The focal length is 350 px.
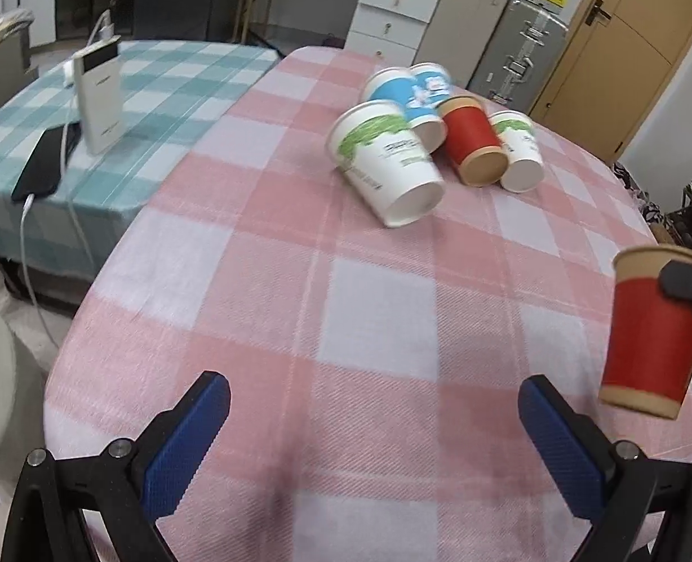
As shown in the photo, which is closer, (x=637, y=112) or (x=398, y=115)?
(x=398, y=115)

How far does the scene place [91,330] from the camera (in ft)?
0.563

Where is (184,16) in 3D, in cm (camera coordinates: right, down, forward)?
(-100.5, -156.0, 145.1)

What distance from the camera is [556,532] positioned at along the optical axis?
150 millimetres

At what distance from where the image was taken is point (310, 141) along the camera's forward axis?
0.338m

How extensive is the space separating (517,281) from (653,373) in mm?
170

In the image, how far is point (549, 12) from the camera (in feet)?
4.055

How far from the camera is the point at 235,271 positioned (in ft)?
0.736

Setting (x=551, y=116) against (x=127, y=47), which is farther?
(x=551, y=116)

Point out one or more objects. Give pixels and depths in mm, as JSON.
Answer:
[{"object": "pink-and-white checked tabletop", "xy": [360, 316], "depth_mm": 225}]

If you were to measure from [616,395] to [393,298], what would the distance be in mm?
158

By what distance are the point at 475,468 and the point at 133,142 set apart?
1.874 feet

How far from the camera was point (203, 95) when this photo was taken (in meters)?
0.534

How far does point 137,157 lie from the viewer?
408 mm

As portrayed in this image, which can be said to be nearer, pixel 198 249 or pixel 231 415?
pixel 231 415

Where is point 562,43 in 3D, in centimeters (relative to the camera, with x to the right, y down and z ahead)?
(116.8, -132.9, 130.1)

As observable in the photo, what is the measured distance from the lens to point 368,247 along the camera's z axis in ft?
0.865

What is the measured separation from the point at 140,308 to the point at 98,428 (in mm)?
80
